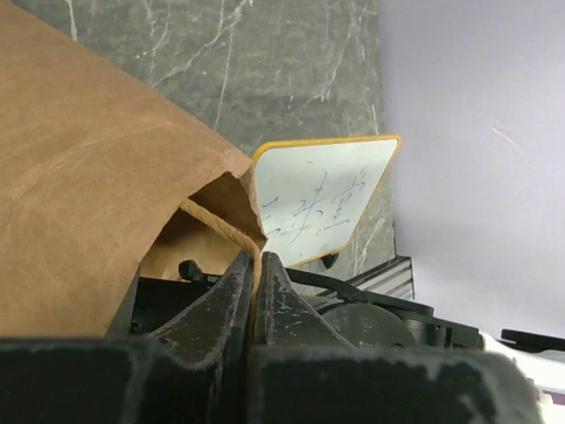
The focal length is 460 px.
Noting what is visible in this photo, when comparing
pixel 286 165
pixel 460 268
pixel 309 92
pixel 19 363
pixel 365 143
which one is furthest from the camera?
pixel 460 268

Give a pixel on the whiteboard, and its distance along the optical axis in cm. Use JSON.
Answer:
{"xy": [318, 194], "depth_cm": 59.4}

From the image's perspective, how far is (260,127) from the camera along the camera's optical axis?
0.65 meters

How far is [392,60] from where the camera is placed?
920 millimetres

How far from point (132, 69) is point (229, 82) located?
0.14m

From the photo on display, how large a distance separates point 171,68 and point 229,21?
0.400 ft

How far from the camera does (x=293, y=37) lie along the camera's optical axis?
27.55 inches

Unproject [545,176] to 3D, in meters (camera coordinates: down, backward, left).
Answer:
(-0.060, -0.776, -0.450)

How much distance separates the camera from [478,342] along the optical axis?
0.881 feet

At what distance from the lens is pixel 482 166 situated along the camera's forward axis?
84.2cm

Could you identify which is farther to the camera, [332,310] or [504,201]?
[504,201]

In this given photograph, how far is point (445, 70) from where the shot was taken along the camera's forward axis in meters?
0.85

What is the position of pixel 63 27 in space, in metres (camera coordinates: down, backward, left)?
(-0.186, -0.451, 0.220)

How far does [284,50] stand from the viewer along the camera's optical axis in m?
0.69

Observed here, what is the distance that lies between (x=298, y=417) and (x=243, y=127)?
2.014ft

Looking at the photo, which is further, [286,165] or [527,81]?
[527,81]

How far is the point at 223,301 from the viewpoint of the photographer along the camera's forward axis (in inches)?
3.81

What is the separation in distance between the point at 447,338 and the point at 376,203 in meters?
0.64
